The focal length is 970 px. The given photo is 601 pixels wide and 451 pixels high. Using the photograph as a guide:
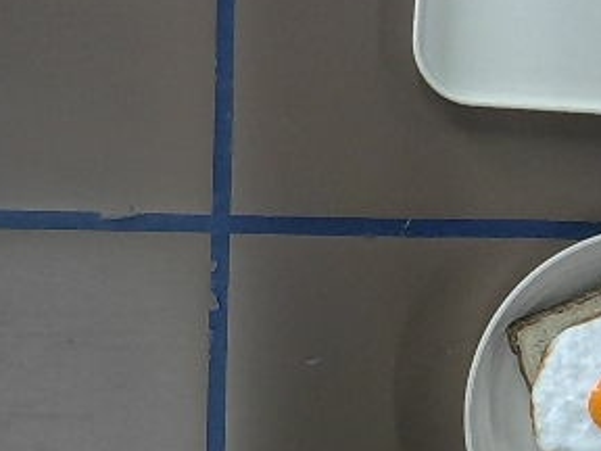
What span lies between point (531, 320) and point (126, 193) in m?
0.23

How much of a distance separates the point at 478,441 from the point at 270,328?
0.13 meters

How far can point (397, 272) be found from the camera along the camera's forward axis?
52.7 centimetres

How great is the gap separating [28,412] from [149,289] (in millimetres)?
93

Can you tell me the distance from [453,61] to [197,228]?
0.16 metres

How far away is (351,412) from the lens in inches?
20.64

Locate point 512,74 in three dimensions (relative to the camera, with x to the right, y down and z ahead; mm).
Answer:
(114, -81, 529)

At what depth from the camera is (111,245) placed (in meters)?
0.52

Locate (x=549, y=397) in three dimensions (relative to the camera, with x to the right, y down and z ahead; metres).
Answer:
(0.130, 0.090, 0.503)

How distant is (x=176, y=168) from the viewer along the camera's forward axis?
0.52m

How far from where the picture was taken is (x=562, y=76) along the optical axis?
0.53 m

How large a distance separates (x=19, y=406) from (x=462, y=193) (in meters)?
0.27

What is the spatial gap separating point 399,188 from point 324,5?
0.11 m

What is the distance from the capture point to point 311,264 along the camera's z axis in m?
0.52

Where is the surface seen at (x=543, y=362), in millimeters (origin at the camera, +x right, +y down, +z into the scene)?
(127, 72, 505)

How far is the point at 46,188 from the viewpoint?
0.51 metres

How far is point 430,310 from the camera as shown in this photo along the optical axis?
528 millimetres

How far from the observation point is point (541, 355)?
1.665ft
